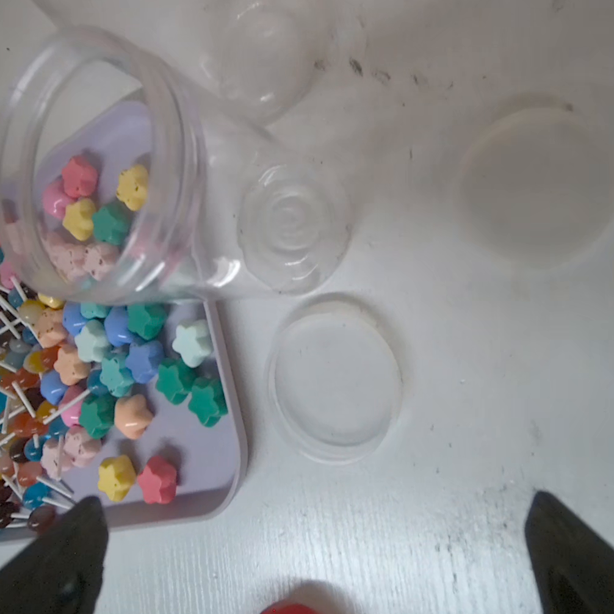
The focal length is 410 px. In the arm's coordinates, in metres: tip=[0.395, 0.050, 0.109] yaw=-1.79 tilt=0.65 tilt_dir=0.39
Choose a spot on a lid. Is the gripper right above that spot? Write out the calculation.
Lid: at (334, 373)
Spot straight below the gripper: (395, 420)
Offset right in the picture ≈ -0.030 m
Offset up in the picture ≈ 0.018 m
Picture right, in the arm's axes = (cos(yaw), sin(yaw)) = (cos(-1.79), sin(-1.79)) = (-0.217, -0.976)
Picture up, in the arm's axes = (-sin(yaw), cos(yaw)) = (0.976, -0.217)
Move = offset right · picture right + offset up · picture up = -0.030 · (-0.217, -0.976) + 0.018 · (0.976, -0.217) = (0.024, 0.025) m
Goal = tip + move = (0.395, 0.050) + (0.024, 0.025) = (0.419, 0.075) m
Length of the move = √(0.024² + 0.025²) = 0.035 m
Lined up (within 0.02 m)? 0.035 ≥ 0.02, so no
